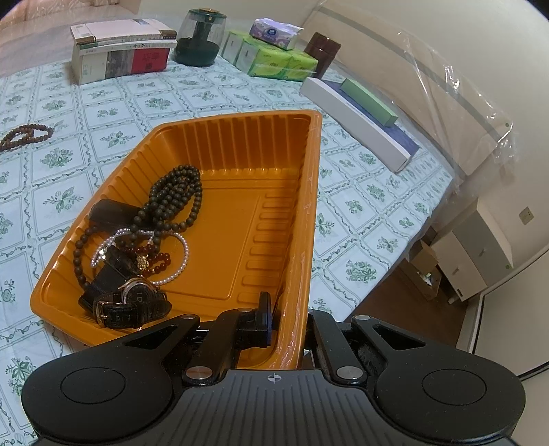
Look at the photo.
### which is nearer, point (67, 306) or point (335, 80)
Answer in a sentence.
That would be point (67, 306).

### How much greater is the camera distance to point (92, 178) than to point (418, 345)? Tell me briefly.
Around 19 cm, I think.

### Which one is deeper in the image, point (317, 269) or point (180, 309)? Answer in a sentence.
The more distant is point (317, 269).

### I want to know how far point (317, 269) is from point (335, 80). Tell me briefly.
Estimated: 103 cm.

